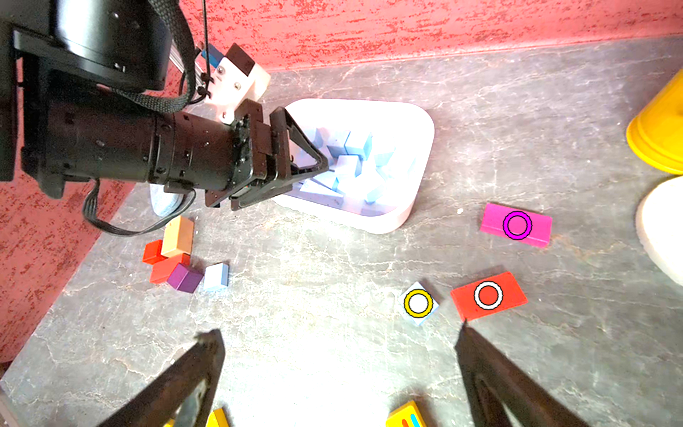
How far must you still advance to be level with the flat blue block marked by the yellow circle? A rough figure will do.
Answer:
Approx. 12 cm.
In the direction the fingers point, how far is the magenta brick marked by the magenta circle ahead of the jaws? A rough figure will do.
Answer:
Approx. 16 cm.
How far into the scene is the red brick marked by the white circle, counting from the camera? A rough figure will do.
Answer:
Approx. 24 cm.
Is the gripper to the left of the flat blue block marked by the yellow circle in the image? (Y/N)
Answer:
Y.
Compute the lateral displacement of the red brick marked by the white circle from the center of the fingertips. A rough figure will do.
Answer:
15 cm right.
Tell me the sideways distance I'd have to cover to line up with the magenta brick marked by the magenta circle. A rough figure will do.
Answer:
19 cm right.
